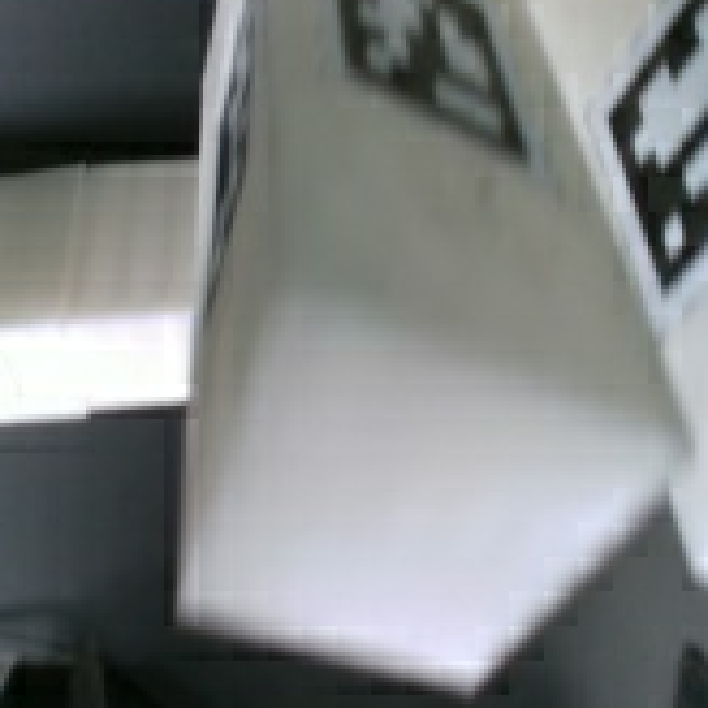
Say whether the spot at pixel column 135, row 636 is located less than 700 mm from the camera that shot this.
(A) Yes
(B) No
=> A
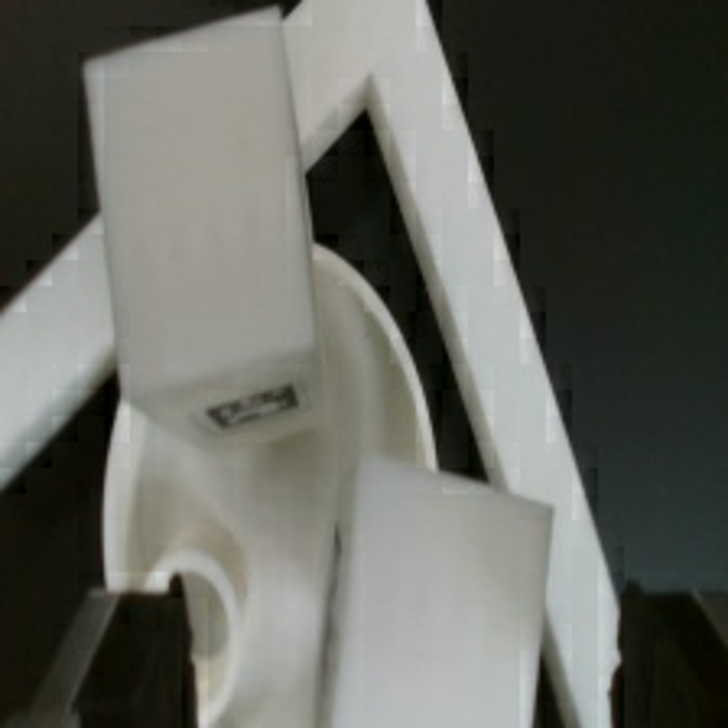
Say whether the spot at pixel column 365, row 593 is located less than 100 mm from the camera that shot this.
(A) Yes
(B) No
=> A
